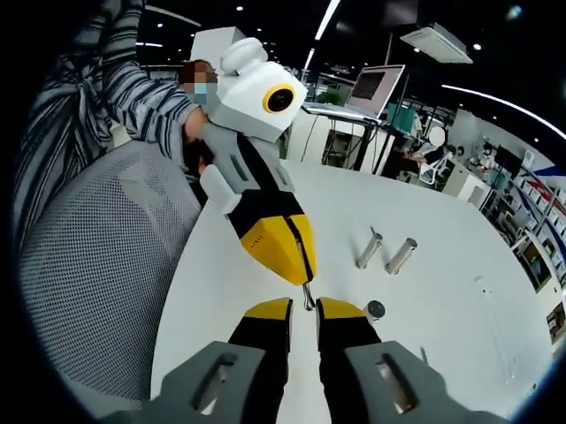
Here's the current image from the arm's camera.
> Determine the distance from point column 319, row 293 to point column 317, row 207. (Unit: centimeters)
19.1 cm
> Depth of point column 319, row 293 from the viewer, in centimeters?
21.9 cm
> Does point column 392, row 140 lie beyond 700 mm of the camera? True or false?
true
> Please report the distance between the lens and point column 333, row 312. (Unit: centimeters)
8.7 cm
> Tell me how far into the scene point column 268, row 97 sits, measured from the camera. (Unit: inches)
4.6 in
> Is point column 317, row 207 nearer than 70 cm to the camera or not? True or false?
true
